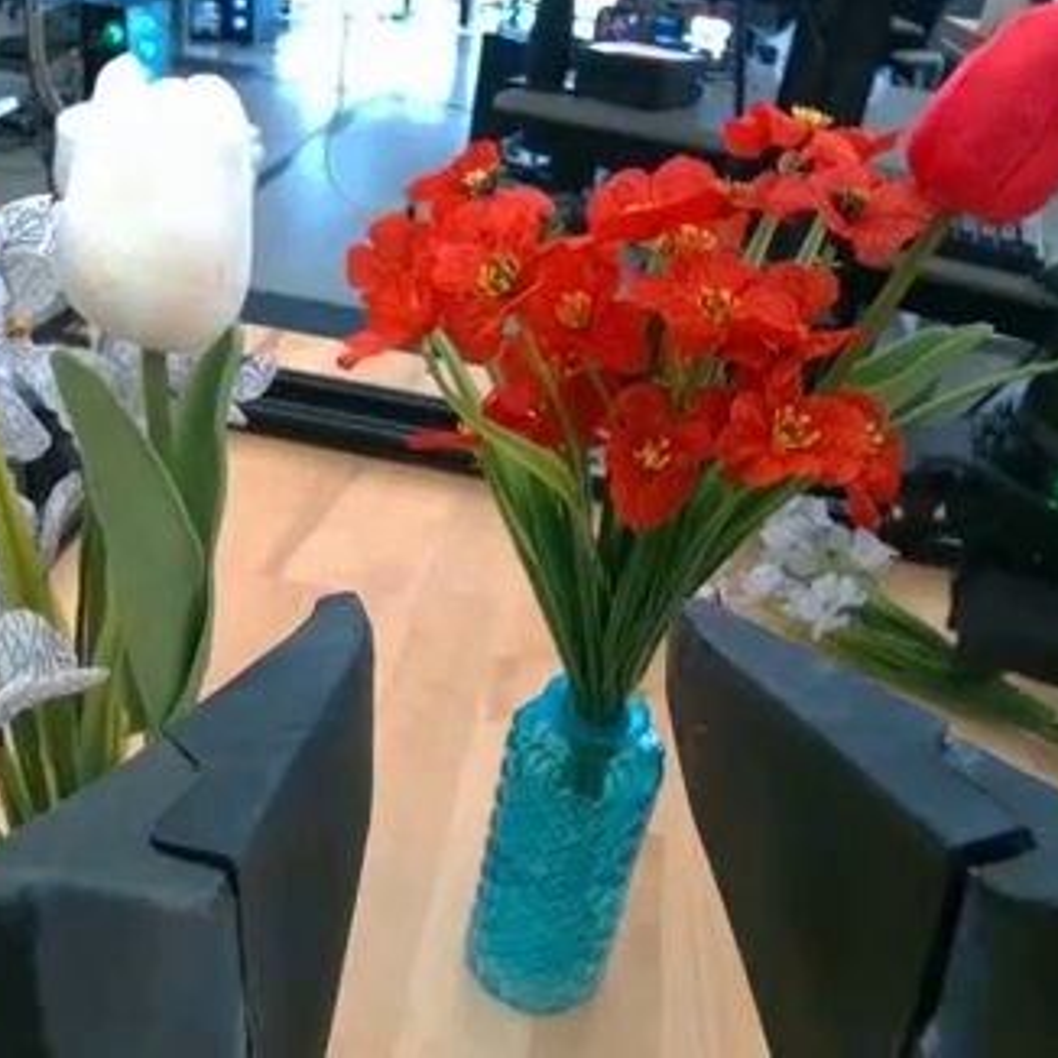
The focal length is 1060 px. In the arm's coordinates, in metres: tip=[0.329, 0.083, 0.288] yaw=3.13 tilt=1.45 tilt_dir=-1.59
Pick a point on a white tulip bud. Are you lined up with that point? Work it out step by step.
White tulip bud: at (157, 199)
Going straight down, the gripper lands: below the picture
Offset right in the picture ≈ -0.058 m
Offset up in the picture ≈ 0.086 m
Picture right, in the arm's axes = (cos(yaw), sin(yaw)) = (cos(3.13), sin(3.13)) = (-1.000, 0.012)
Picture up, in the arm's axes = (-sin(yaw), cos(yaw)) = (-0.012, -1.000)
Move = offset right * picture right + offset up * picture up = -0.058 * (-1.000, 0.012) + 0.086 * (-0.012, -1.000) = (0.057, -0.087) m
Goal = tip + move = (0.329, 0.083) + (0.057, -0.087) = (0.386, -0.004) m
Length of the move = sqrt(0.057^2 + (-0.087)^2) = 0.104 m
Lined up (within 0.02 m)? 0.104 >= 0.02, so no
